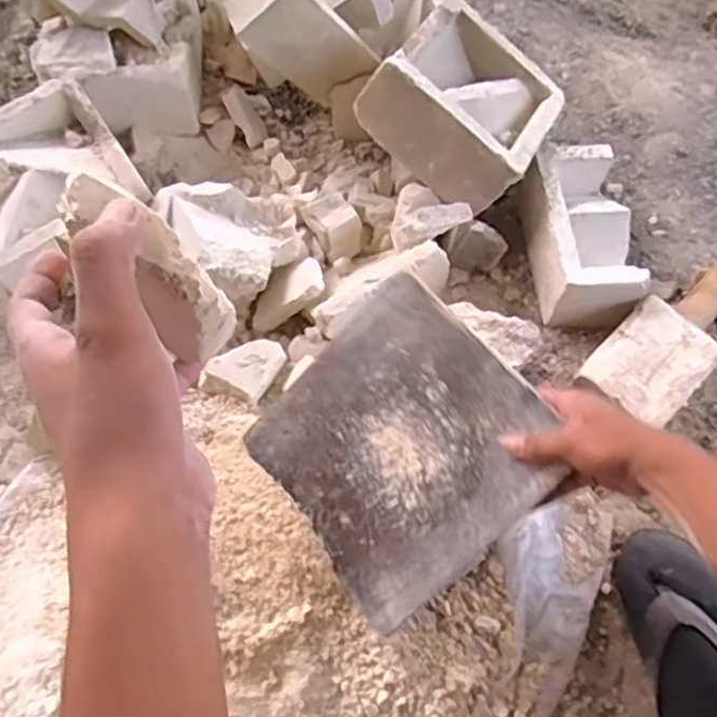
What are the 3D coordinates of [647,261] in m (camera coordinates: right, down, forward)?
(0.367, -0.124, 0.898)

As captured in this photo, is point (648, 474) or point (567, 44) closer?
point (648, 474)

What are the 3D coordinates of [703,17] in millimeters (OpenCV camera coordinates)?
(672, -664, 1374)

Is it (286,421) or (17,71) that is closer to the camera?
(286,421)

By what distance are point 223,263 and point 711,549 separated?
1.825ft

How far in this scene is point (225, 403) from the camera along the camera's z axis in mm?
768

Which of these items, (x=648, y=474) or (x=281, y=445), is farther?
(x=281, y=445)

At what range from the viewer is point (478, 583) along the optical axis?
70.6 cm

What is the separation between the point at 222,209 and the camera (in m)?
0.831

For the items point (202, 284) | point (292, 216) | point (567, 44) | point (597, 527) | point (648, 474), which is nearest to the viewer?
point (202, 284)

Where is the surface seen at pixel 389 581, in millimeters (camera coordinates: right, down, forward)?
(28, 200, 630)

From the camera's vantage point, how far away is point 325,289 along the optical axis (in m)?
0.820

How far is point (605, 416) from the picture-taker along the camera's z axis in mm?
556

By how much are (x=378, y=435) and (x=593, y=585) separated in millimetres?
275

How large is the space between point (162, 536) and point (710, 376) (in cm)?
75.3

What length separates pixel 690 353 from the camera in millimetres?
786

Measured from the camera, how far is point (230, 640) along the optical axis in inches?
24.06

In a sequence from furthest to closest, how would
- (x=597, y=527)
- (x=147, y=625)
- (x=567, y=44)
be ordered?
(x=567, y=44)
(x=597, y=527)
(x=147, y=625)

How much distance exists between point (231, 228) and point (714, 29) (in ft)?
3.501

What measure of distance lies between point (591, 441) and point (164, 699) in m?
0.394

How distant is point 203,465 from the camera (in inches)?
11.19

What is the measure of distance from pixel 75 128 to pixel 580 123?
2.227 feet

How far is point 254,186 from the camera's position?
3.214ft
